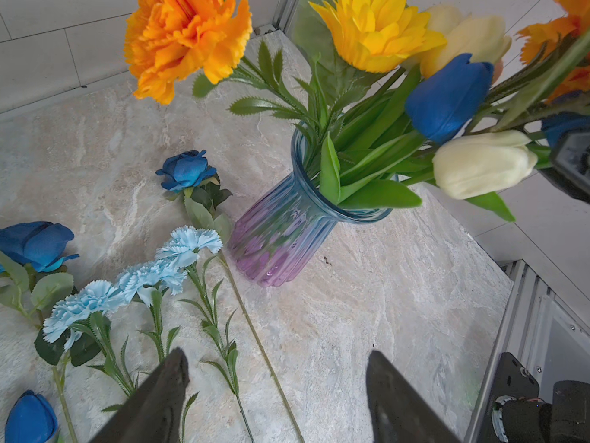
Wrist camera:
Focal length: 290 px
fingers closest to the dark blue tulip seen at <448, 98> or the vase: the dark blue tulip
